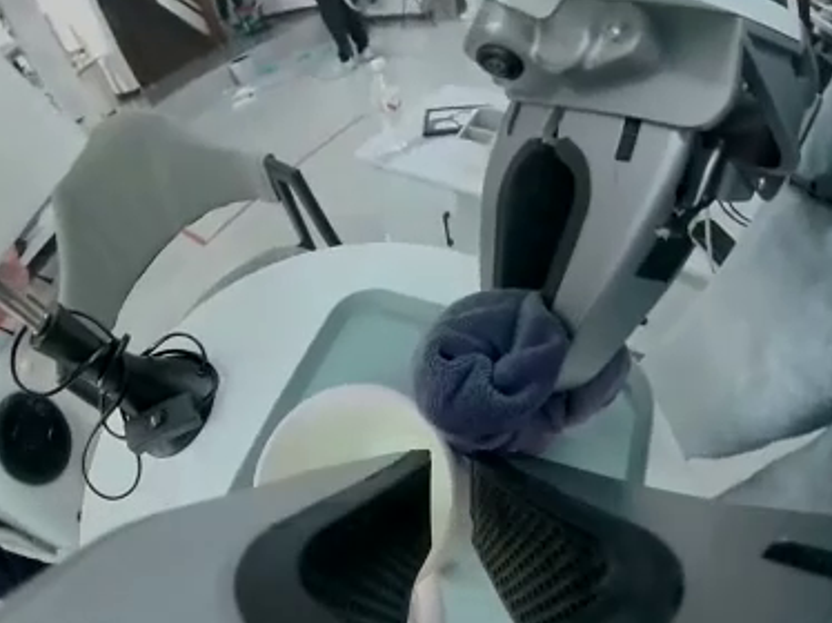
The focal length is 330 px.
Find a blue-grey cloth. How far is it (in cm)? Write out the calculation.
Position in the image: (490, 357)
Endpoints: (465, 449), (554, 314)
Size in pixels = sqrt((554 - 465)^2 + (449 - 314)^2) = 162 px
Physical size: about 4.9 cm
Depth = focal length * physical size / size in pixels = 330 * 4.9 / 162 = 10.0 cm
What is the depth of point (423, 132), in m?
0.860
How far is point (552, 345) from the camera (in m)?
0.094
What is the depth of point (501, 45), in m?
0.089
